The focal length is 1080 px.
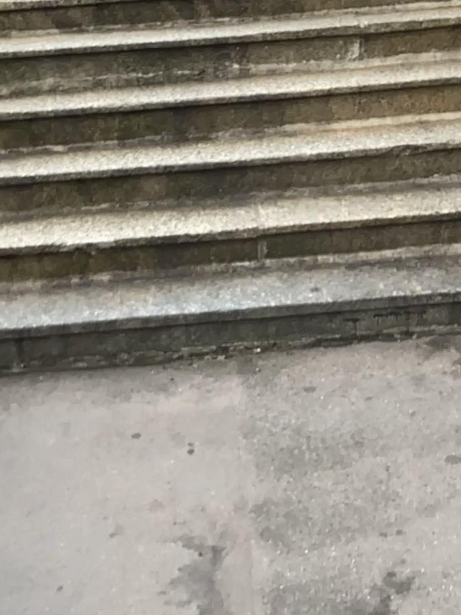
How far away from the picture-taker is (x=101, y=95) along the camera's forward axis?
14.8 ft

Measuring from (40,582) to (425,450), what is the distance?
3.57ft

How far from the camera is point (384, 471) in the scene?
2858mm

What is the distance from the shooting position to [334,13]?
15.5 feet

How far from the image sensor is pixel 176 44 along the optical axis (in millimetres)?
4705

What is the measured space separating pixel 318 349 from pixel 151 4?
208cm

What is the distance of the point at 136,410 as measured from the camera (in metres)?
3.32

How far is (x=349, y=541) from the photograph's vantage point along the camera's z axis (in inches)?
101

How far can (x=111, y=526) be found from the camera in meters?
2.71

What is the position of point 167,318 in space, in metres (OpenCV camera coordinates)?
(-0.22, 0.04, 3.79)

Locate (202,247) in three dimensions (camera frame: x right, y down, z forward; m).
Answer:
(-0.10, -0.22, 3.96)

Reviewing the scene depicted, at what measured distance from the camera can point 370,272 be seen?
3762mm

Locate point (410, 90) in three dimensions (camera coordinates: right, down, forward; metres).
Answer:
(0.73, -0.88, 4.40)

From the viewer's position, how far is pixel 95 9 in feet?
16.2
